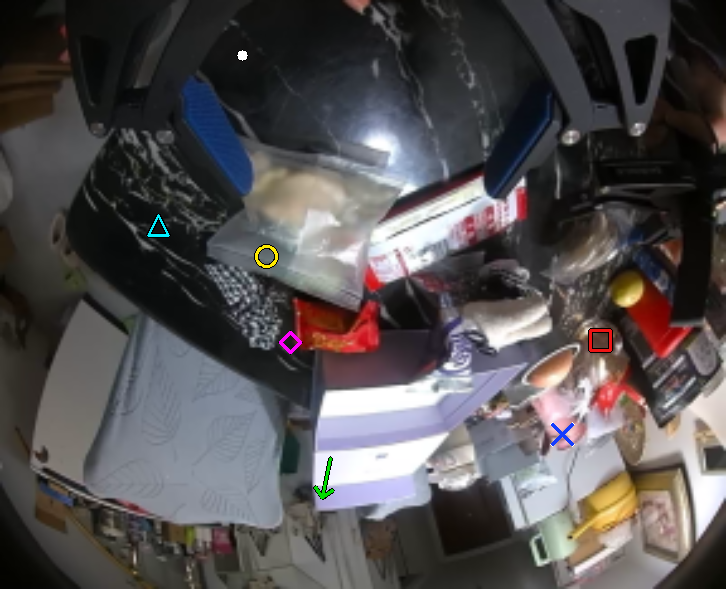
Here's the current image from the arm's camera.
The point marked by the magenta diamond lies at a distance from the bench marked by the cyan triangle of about 15.7 cm.
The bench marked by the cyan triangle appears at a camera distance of 14.5 cm.
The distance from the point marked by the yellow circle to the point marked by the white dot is 10.8 cm.
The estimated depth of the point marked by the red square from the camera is 35.1 cm.
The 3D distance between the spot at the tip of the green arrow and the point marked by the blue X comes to 52.3 cm.
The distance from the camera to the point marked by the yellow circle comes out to 13.6 cm.
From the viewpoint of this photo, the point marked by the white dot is 9.4 cm away.
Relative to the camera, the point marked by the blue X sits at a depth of 41.4 cm.
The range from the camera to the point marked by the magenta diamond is 25.1 cm.
